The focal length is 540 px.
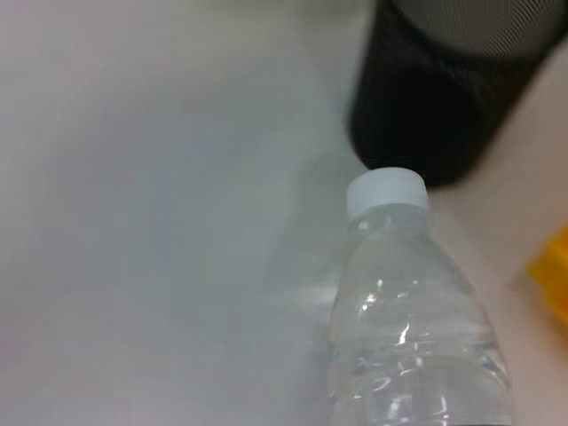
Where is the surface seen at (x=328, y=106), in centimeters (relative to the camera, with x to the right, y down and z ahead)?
(2.3, -6.4, 32.1)

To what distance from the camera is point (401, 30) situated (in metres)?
0.218

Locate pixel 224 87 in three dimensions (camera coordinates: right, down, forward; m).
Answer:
(-0.039, -0.076, 0.322)

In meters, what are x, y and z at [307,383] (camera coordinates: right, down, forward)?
(0.008, 0.079, 0.253)

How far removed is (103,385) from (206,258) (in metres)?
0.075

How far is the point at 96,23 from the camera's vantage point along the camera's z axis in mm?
335

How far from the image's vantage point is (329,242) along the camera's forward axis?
28.4 centimetres

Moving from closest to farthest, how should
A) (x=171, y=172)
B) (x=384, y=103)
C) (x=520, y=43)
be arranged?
(x=520, y=43), (x=384, y=103), (x=171, y=172)

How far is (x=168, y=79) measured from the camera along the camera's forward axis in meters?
0.322

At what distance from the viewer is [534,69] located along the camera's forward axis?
0.226m

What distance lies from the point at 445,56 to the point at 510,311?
136 mm

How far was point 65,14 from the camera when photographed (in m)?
0.337

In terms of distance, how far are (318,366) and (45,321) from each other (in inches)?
5.16

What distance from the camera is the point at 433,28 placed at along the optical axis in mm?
213

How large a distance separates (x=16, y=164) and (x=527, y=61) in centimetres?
25.7

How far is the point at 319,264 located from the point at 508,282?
0.099 m

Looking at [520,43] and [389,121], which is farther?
[389,121]

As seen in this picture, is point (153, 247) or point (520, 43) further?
point (153, 247)

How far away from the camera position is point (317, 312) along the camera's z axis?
26.8 centimetres

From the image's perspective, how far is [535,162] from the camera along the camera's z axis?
31.3 centimetres

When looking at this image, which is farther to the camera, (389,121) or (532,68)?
(389,121)

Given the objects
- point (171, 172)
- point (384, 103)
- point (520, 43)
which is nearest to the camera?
point (520, 43)

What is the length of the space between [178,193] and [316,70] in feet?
0.379
